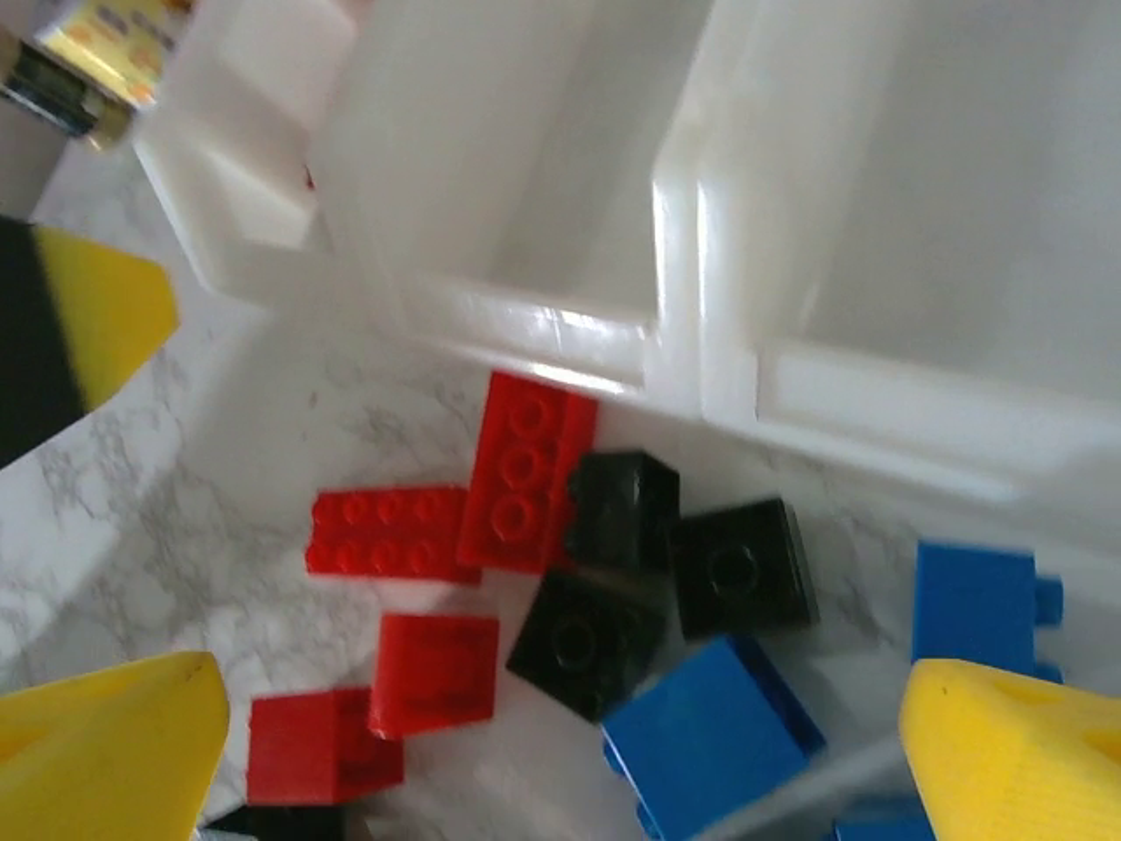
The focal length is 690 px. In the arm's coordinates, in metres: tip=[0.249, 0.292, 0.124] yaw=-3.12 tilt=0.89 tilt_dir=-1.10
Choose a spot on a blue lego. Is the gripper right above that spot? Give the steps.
Blue lego: pixel (722, 731)
Spot straight below the gripper: (726, 686)
Error right in the image: about -0.002 m
Error up in the image: about -0.010 m
Image right, in the arm's axes = (cos(yaw), sin(yaw)) = (cos(-3.12), sin(-3.12)) = (-1.000, -0.022)
Image up, in the arm's axes = (-sin(yaw), cos(yaw)) = (0.022, -1.000)
Move = error right * image right + error up * image up = -0.002 * (-1.000, -0.022) + (-0.010) * (0.022, -1.000) = (0.002, 0.010) m
New position = tip + move = (0.249, 0.292) + (0.002, 0.010) = (0.251, 0.302) m
Distance to move = sqrt(0.002^2 + 0.010^2) = 0.010 m
Lined up (within 0.02 m)? 0.010 < 0.02, so yes
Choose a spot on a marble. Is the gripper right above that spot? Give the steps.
Marble: pixel (153, 526)
Spot straight below the gripper: (726, 686)
Error right in the image: about -0.280 m
Error up in the image: about 0.068 m
Image right, in the arm's axes = (cos(yaw), sin(yaw)) = (cos(-3.12), sin(-3.12)) = (-1.000, -0.022)
Image up, in the arm's axes = (-sin(yaw), cos(yaw)) = (0.022, -1.000)
Move = error right * image right + error up * image up = -0.280 * (-1.000, -0.022) + 0.068 * (0.022, -1.000) = (0.281, -0.062) m
New position = tip + move = (0.249, 0.292) + (0.281, -0.062) = (0.530, 0.230) m
Distance to move = sqrt(0.281^2 + (-0.062)^2) = 0.288 m
Lined up (within 0.02 m)? 0.288 >= 0.02, so no
